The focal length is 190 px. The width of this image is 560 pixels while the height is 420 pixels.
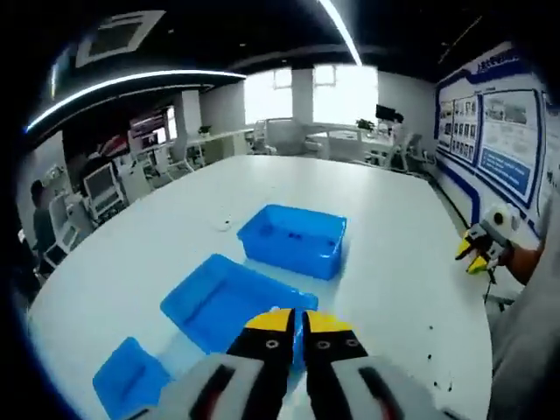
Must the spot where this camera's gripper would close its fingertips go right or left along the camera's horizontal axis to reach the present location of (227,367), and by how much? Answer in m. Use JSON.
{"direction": "left", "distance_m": 0.021}

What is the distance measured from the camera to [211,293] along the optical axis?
25.0cm

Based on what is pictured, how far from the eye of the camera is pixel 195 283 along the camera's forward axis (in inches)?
8.69

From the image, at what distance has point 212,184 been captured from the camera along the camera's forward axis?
67.1cm

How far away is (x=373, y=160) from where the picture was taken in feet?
5.948

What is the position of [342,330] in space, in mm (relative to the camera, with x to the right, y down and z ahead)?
(25, 53, 82)

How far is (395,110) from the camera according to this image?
291.9cm

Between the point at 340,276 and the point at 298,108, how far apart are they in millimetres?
4800

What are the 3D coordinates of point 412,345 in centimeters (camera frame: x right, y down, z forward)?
(15.7, 15.5, 16.9)

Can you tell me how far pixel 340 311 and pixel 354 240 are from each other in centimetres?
17.1

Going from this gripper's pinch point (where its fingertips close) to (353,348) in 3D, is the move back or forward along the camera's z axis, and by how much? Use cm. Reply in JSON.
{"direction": "back", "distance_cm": 5.9}

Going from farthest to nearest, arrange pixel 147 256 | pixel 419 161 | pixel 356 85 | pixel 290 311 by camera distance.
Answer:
pixel 356 85, pixel 419 161, pixel 147 256, pixel 290 311

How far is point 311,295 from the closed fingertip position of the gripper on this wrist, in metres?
0.076

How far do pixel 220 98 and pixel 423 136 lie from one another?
5.562 metres

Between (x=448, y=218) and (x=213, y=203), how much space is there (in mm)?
744

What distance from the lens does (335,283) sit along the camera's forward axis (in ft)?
0.897

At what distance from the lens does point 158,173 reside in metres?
2.619

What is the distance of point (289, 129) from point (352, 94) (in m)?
2.758

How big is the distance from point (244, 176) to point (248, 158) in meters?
0.368

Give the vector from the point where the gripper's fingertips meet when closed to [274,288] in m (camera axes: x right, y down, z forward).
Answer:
(-0.021, 0.024, 0.093)

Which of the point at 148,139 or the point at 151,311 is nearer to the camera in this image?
the point at 151,311

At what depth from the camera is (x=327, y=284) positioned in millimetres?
274

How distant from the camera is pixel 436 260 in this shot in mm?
295

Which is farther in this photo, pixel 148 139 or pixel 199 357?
pixel 148 139

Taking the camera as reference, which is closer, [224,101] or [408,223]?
[408,223]

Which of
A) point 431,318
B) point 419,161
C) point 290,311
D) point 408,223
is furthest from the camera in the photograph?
point 419,161

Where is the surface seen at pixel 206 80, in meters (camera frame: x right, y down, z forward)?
(-2.315, -3.880, 3.289)
